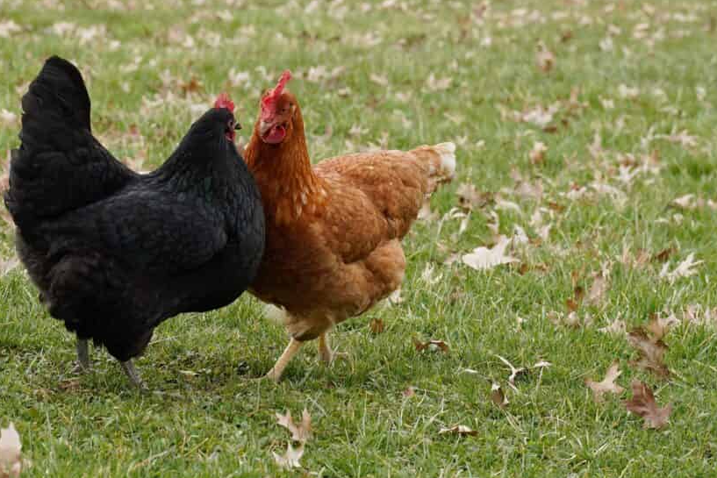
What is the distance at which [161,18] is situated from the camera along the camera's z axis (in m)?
12.9

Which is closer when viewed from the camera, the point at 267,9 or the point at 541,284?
the point at 541,284

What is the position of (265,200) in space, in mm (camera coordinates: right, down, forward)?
(-416, -172, 5134)

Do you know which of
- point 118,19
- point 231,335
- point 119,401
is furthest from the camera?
point 118,19

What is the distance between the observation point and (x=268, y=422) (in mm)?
4673

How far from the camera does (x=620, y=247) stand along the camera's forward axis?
704 cm

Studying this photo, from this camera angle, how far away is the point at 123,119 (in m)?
8.59

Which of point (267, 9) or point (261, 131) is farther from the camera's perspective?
point (267, 9)

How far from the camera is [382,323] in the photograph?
5.95 meters

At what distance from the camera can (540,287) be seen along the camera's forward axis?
6390mm

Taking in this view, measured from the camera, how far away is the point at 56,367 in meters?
4.98

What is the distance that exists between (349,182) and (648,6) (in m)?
11.3

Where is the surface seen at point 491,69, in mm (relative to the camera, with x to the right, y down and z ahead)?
(1295, -1656, 11453)

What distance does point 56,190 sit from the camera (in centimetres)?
461

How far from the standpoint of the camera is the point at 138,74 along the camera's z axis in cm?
990

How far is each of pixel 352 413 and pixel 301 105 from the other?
529 centimetres

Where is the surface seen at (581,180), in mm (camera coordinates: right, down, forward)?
(1587, -420, 8430)

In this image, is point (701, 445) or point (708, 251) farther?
point (708, 251)

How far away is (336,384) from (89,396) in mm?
1154

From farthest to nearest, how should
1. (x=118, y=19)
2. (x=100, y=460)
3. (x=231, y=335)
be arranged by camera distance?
(x=118, y=19), (x=231, y=335), (x=100, y=460)

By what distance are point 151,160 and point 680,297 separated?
358cm

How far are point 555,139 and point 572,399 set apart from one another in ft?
14.8

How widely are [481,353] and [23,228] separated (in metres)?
2.23
